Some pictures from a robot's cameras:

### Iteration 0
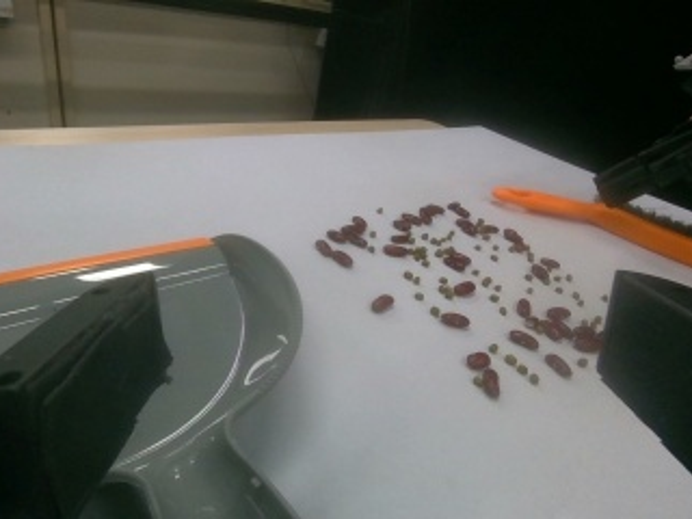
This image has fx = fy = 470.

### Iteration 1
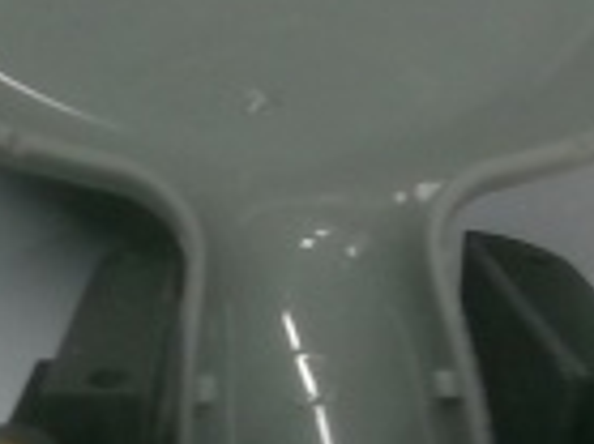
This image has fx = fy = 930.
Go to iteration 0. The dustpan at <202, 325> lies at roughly 0.216 meters from the camera.
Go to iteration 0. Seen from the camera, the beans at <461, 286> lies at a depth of 0.291 meters.
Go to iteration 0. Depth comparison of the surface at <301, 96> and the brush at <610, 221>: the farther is the surface at <301, 96>.
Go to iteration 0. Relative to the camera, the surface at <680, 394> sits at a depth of 0.075 meters.
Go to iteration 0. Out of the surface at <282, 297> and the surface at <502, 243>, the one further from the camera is the surface at <502, 243>.
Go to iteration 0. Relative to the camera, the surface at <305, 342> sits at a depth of 0.224 meters.
